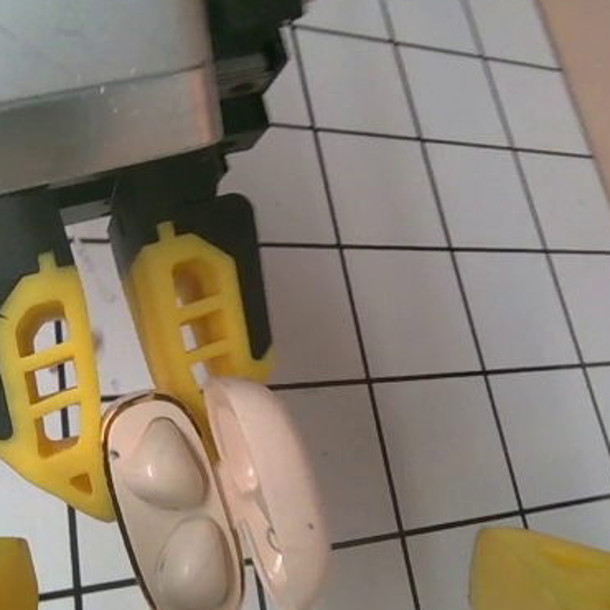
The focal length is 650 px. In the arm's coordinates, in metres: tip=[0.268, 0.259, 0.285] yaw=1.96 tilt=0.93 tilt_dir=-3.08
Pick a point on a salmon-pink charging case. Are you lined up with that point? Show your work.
Salmon-pink charging case: pixel (187, 506)
Where the gripper would land if lowered vertically: (165, 576)
Offset right in the image ~ 0.003 m
Offset up in the image ~ 0.014 m
Image right, in the arm's axes = (cos(yaw), sin(yaw)) = (cos(1.96), sin(1.96)) = (-0.379, 0.925)
Image up, in the arm's axes = (-sin(yaw), cos(yaw)) = (-0.925, -0.379)
Move = offset right * image right + offset up * image up = 0.003 * (-0.379, 0.925) + 0.014 * (-0.925, -0.379) = (-0.014, -0.003) m
New position = tip + move = (0.268, 0.259) + (-0.014, -0.003) = (0.254, 0.256) m
Distance to move = sqrt((-0.014)**2 + (-0.003)**2) = 0.014 m
Lined up (within 0.02 m)? 0.014 < 0.02, so yes
